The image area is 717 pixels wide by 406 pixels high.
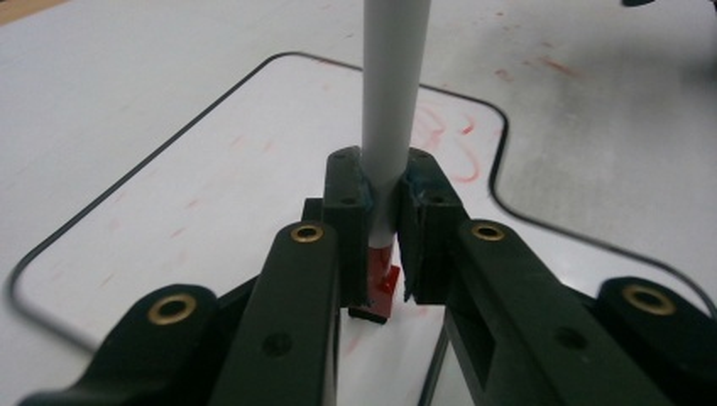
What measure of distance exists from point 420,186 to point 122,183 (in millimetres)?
151

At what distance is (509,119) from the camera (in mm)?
220

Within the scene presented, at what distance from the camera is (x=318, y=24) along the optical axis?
29.3cm

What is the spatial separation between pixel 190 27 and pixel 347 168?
0.840ft

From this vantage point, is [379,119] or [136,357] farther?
[379,119]

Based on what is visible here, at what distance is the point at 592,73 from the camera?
0.26m

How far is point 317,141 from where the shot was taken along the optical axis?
195mm

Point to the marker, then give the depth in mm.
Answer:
(389, 109), 82 mm

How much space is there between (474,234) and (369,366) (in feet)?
0.23

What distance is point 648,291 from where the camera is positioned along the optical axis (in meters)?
0.06

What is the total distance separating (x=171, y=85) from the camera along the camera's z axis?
0.23 meters

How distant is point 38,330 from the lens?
127 millimetres

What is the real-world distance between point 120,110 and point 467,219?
0.705 feet

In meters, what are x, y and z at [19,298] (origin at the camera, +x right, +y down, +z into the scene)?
(-0.124, 0.035, 0.133)

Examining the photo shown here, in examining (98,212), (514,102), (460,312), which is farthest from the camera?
(514,102)

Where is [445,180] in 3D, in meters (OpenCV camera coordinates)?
(0.022, -0.006, 0.093)

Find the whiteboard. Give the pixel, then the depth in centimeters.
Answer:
(210, 170), 17.9 centimeters

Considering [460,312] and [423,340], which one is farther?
[423,340]

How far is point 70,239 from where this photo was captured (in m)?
0.15
